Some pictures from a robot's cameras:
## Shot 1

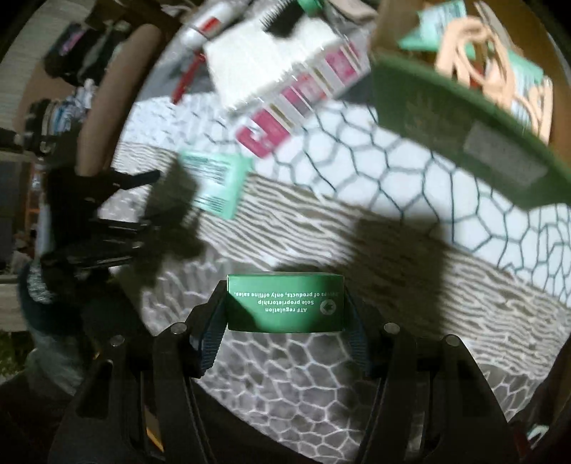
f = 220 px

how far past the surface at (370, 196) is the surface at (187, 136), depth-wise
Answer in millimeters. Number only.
93

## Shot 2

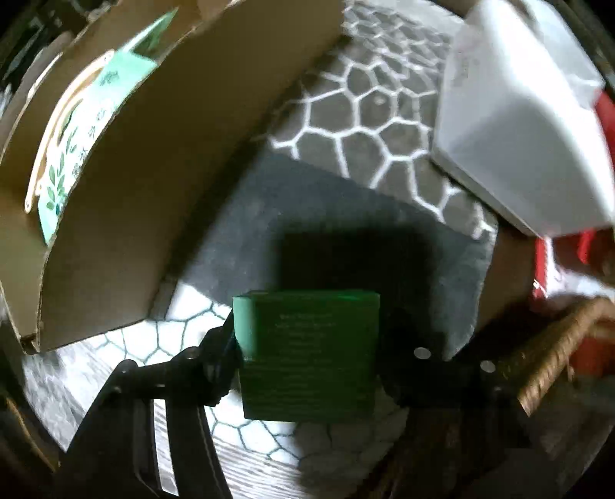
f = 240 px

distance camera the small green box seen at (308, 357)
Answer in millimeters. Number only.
87

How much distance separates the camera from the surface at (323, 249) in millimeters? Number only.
146

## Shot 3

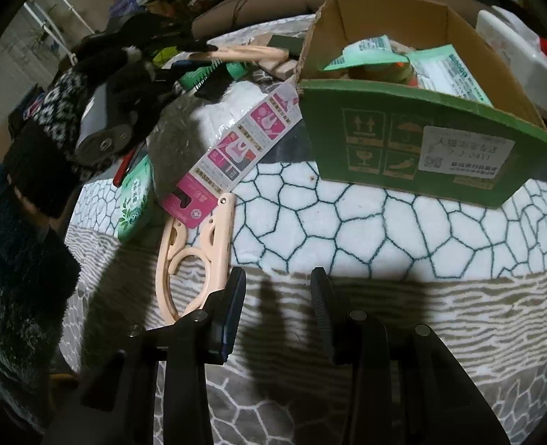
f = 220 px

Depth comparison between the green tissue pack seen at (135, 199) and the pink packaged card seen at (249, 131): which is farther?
green tissue pack

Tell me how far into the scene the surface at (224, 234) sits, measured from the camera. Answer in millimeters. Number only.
176

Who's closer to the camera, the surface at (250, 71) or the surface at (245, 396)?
surface at (245, 396)

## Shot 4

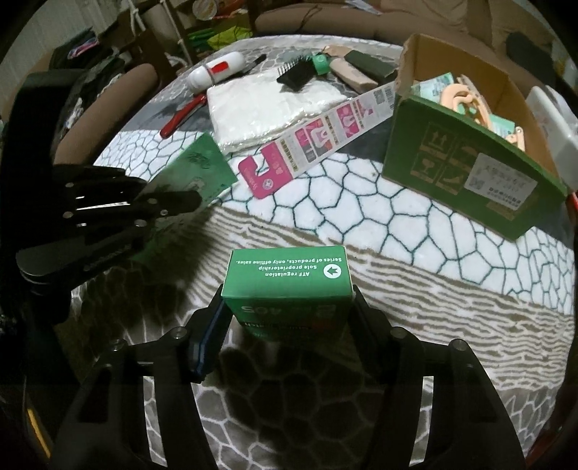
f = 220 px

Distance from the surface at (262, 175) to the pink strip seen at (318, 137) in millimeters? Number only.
64

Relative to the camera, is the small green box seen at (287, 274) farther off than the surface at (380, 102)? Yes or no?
No.

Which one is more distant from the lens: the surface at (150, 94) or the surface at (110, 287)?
surface at (150, 94)

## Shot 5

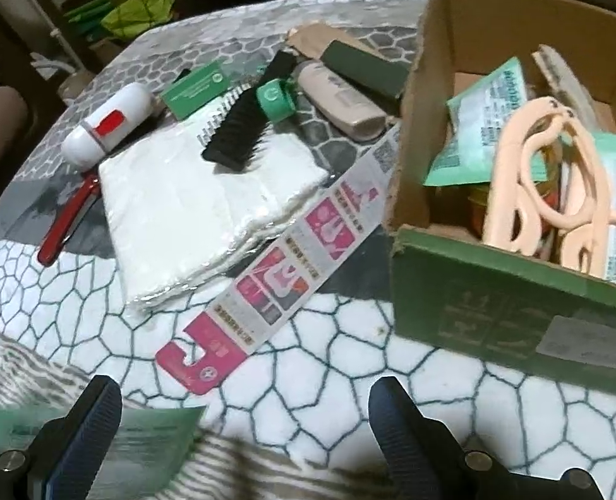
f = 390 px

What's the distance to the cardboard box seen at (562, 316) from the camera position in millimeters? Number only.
117

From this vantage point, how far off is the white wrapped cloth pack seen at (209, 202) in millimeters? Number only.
255

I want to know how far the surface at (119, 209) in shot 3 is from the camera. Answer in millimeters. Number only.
254

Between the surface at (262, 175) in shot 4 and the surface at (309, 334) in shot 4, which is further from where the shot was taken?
surface at (262, 175) in shot 4

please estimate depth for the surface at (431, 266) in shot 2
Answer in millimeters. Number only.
148

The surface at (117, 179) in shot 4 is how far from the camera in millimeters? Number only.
139

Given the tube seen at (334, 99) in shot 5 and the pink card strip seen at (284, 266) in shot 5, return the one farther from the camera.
tube

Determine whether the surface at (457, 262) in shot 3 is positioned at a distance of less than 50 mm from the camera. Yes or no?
No.

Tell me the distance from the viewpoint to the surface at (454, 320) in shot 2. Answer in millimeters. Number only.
144

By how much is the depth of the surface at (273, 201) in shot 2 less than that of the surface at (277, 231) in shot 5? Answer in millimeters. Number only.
91

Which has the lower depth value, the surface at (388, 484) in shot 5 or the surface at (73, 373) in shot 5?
surface at (388, 484) in shot 5

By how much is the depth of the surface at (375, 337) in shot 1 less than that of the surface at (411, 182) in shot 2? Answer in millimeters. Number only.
81

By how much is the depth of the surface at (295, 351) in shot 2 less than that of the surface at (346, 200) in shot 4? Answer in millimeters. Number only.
94

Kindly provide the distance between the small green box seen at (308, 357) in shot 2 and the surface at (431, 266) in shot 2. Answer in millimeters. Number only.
110

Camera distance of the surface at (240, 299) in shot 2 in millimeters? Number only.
91

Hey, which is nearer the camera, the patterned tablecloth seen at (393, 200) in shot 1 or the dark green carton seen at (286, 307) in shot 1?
dark green carton

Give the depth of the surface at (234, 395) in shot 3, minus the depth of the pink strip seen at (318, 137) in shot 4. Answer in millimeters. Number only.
-66

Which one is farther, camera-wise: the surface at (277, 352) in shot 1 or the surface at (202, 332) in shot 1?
surface at (277, 352) in shot 1

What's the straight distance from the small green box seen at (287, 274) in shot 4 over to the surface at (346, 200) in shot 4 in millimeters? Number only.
107

